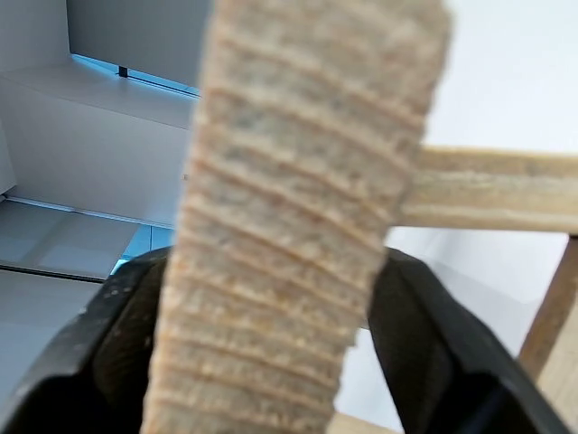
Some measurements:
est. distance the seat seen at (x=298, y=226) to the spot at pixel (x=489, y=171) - 5.5 cm.
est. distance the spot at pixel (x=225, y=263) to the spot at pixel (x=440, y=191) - 5.7 cm.
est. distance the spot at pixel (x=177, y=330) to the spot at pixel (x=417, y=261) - 6.4 cm.
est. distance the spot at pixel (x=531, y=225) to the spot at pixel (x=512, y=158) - 1.9 cm.
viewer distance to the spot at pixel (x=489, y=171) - 7.1 cm.
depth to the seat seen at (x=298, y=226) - 5.5 cm.
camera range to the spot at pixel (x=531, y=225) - 7.3 cm.
